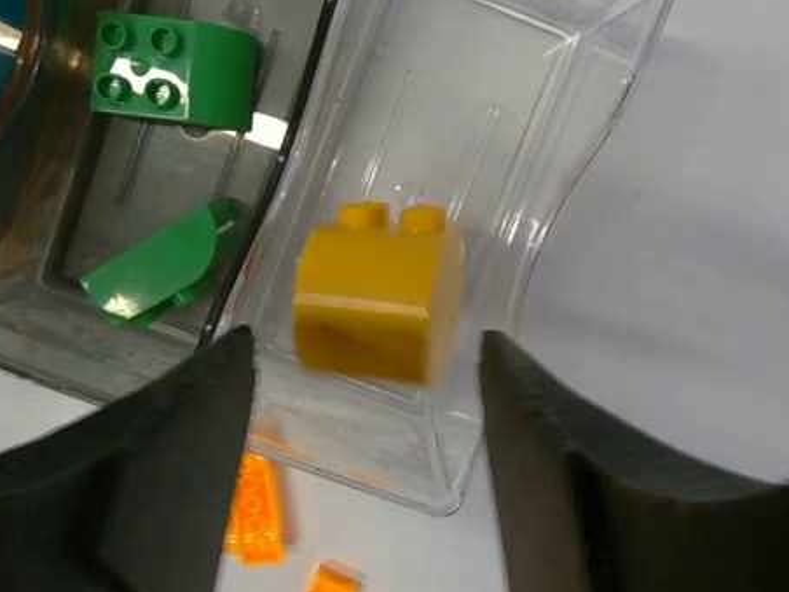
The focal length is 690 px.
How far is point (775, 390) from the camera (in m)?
0.255
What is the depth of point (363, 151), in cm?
24.2
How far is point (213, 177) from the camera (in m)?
0.242
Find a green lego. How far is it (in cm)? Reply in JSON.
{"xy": [184, 72], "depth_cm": 21.5}
